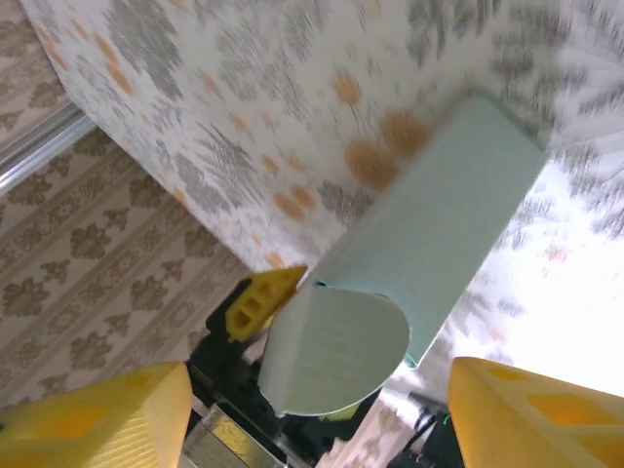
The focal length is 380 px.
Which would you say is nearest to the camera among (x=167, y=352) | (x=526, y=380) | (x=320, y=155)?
(x=526, y=380)

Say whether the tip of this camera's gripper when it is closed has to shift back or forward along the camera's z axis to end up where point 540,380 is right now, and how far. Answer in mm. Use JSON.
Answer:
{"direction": "back", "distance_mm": 17}

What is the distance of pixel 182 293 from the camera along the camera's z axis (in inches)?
28.84

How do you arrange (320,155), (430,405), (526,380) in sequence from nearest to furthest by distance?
(526,380)
(320,155)
(430,405)

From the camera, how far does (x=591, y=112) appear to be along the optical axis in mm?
130

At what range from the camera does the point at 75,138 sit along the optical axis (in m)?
0.703

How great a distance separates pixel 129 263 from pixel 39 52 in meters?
0.362

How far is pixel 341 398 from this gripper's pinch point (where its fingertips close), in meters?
0.019

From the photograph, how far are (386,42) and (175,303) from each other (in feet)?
2.206

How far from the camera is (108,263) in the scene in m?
0.696

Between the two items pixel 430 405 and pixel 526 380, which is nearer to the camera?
pixel 526 380

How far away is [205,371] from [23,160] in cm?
64.1

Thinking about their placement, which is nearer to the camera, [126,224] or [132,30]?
[132,30]

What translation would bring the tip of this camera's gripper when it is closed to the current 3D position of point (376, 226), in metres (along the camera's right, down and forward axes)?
(0.019, -0.038, 0.032)

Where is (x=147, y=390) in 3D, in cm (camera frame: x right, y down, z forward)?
(-3.3, 3.1, 7.4)

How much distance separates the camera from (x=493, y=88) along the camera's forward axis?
0.146 metres

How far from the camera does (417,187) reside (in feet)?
0.436

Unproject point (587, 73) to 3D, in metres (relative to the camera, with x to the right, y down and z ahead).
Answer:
(0.089, -0.052, 0.122)

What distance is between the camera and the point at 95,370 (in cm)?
66.2

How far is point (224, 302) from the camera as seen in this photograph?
23.7 cm

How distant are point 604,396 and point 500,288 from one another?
0.604 feet

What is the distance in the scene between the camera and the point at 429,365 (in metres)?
0.449

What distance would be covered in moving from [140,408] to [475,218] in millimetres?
118

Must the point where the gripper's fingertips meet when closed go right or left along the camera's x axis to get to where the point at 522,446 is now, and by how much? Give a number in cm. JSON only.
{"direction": "right", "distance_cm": 3.2}

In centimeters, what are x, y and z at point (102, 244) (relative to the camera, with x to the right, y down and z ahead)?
(-39.2, 2.0, 69.8)

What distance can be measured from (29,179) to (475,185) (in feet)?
2.569
